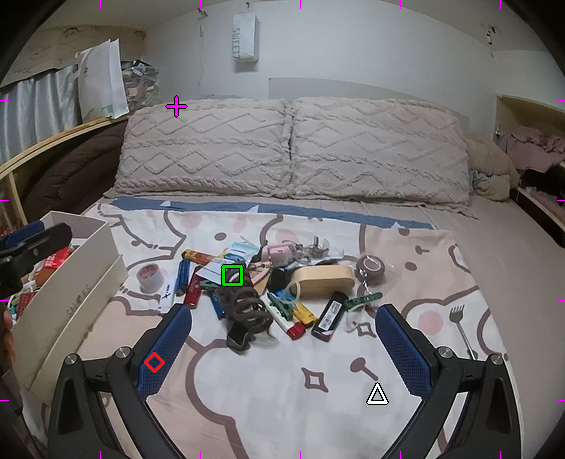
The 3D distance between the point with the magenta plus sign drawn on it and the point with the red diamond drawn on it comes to 852 mm.
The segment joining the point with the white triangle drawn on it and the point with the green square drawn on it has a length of 216 mm.
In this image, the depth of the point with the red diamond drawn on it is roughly 64 mm.
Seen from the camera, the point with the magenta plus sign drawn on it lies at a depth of 615 mm.
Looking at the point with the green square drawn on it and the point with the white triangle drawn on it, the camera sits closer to the point with the white triangle drawn on it.
